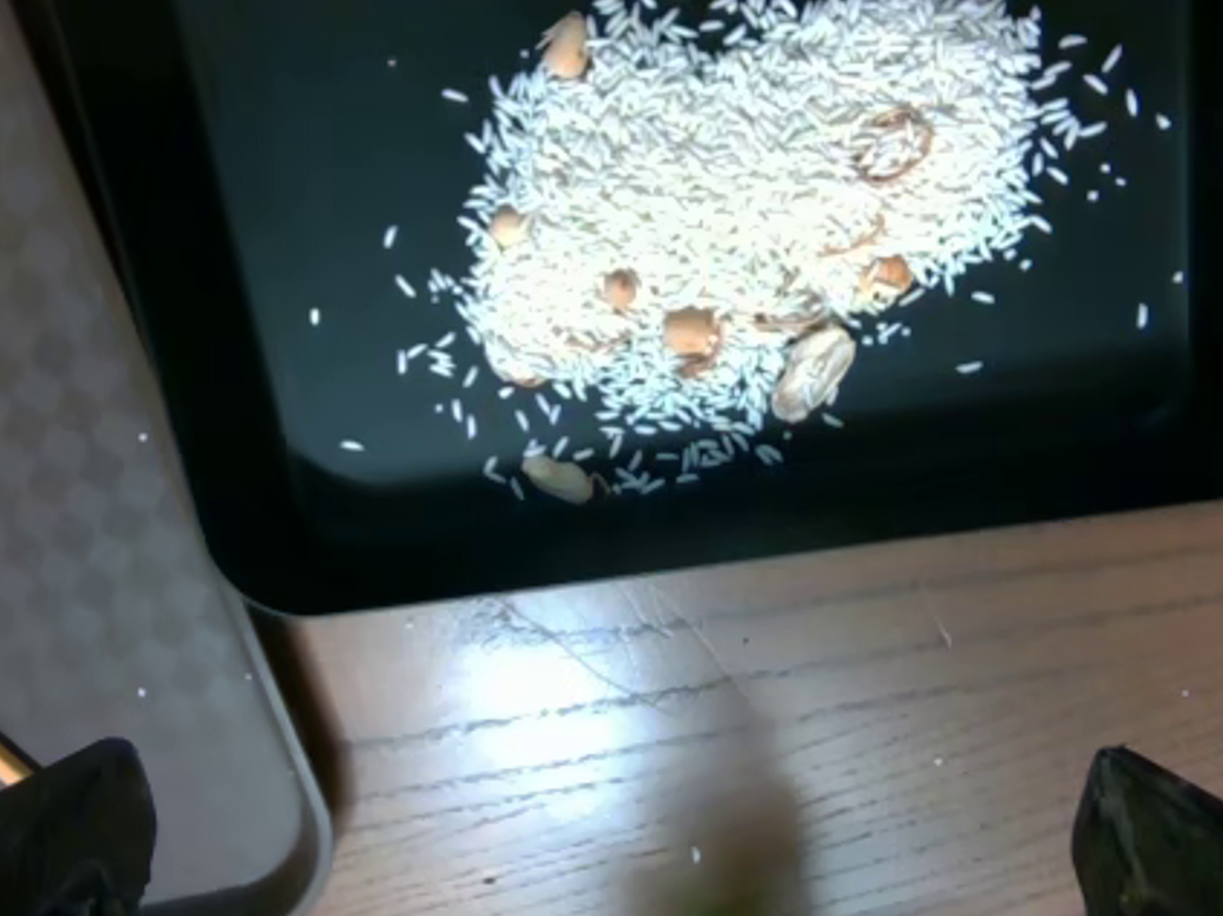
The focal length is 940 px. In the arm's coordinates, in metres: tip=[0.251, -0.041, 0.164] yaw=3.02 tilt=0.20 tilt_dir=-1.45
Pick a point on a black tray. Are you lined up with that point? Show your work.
Black tray: pixel (267, 518)
Going straight down, the gripper lands at: (634, 462)
Error right in the image ≈ -0.102 m
Error up in the image ≈ -0.015 m
Image right, in the arm's axes = (cos(yaw), sin(yaw)) = (cos(3.02), sin(3.02)) = (-0.993, 0.121)
Image up, in the arm's axes = (-sin(yaw), cos(yaw)) = (-0.121, -0.993)
Move = error right × image right + error up × image up = -0.102 × (-0.993, 0.121) + (-0.015) × (-0.121, -0.993) = (0.103, 0.003) m
Target = tip + move = (0.251, -0.041) + (0.103, 0.003) = (0.354, -0.038) m
Distance to move = √(0.103² + 0.003²) = 0.103 m
Lined up (within 0.02 m)? 0.103 ≥ 0.02, so no
